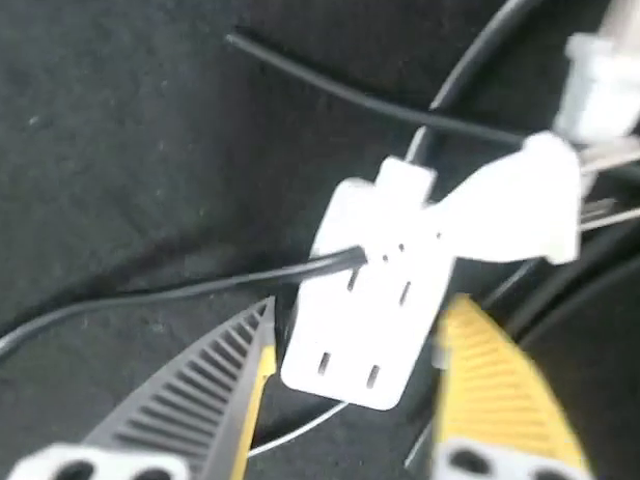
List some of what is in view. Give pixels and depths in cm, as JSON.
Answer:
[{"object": "spare plug", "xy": [512, 207], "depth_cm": 9.0}, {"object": "black lead", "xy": [170, 295], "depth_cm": 11.8}, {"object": "white socket", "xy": [369, 306], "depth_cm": 10.3}]

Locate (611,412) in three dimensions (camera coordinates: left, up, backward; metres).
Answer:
(-0.081, -0.048, -0.133)

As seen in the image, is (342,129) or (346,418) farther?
(346,418)

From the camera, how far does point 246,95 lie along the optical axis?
0.106 m

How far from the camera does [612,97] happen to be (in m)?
0.088

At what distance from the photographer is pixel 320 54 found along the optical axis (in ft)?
0.336

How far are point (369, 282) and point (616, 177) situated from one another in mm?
62

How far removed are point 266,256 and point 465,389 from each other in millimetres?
55

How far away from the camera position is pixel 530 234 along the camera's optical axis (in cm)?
9.2

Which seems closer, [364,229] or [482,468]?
[482,468]

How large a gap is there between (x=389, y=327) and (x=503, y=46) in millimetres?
64

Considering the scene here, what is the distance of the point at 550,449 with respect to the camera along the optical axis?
0.254 ft

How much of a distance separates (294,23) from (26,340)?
0.109 metres

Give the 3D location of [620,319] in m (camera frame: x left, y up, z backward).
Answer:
(-0.076, -0.020, -0.123)

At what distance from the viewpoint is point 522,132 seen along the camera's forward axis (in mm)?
100

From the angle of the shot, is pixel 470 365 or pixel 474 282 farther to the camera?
pixel 474 282

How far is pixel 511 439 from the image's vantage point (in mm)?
80

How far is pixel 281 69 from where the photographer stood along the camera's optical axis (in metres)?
0.104
